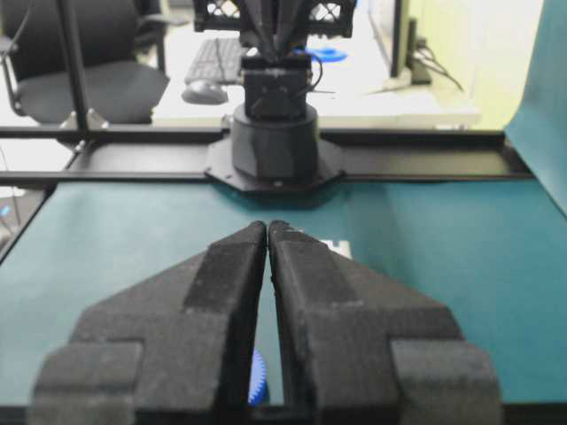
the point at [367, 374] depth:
7.7 centimeters
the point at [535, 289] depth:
61.8 centimeters
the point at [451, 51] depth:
217.8 centimeters
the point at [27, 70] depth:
215.4 centimeters
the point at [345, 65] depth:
140.0 centimeters
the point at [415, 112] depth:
111.7 centimeters
